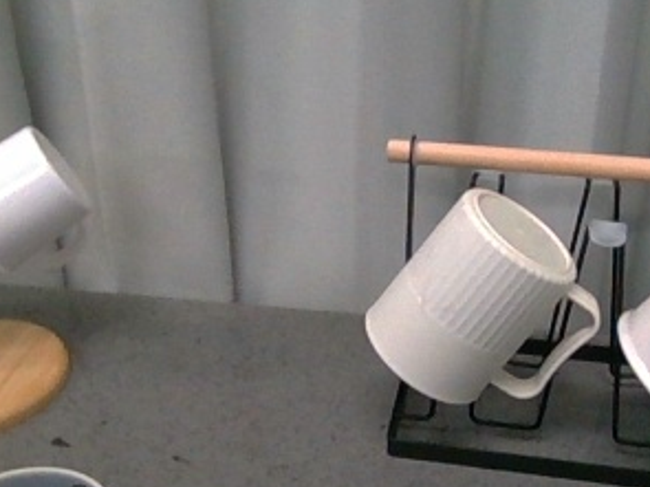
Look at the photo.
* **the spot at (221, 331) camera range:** 664 mm
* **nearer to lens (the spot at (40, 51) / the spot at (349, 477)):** The spot at (349, 477)
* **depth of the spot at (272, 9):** 595 mm
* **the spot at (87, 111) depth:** 644 mm
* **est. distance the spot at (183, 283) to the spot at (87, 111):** 153 mm
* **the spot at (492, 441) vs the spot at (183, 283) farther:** The spot at (183, 283)
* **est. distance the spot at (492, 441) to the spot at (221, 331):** 231 mm
